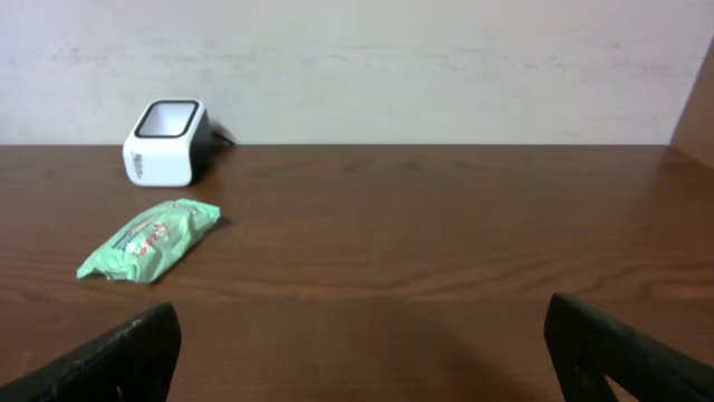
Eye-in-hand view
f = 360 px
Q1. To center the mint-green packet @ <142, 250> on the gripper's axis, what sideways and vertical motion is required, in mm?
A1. 193 millimetres left, 107 millimetres down.

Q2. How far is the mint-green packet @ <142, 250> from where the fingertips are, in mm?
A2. About 301 millimetres.

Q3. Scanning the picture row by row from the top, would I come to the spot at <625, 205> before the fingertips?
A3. Yes.

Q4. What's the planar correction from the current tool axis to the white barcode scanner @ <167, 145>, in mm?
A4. 240 millimetres left, 57 millimetres down.

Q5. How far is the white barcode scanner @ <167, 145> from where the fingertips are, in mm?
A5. About 447 millimetres.

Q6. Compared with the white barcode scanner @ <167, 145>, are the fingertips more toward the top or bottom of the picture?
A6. Bottom.

